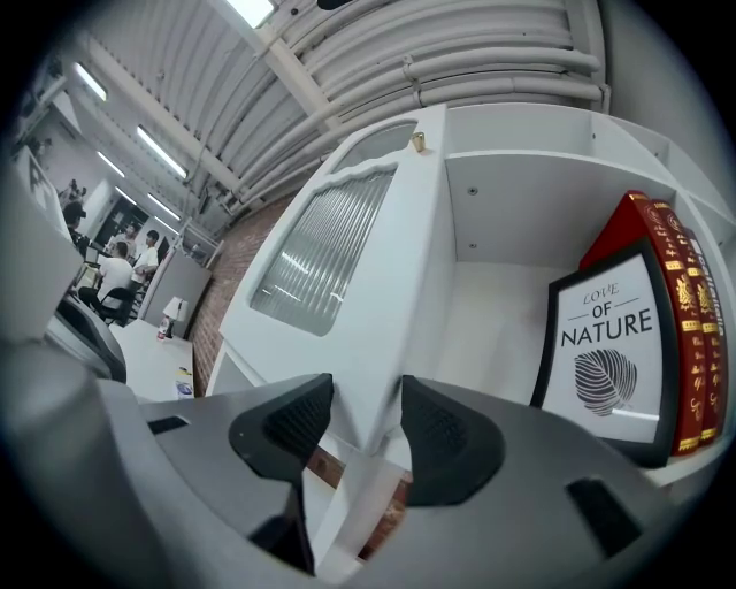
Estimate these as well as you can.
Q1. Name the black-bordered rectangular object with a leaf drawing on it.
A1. A framed print

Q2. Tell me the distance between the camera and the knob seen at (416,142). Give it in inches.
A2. approximately 7.2 inches

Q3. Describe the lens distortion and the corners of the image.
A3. Strong fisheye distortion with dark corners

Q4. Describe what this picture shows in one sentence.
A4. A fisheye view past a gripper's two dark-tipped jaws shows a white cabinet with an open ribbed-glass door, a framed print and red books on a shelf, and people seated in a workspace in the background.

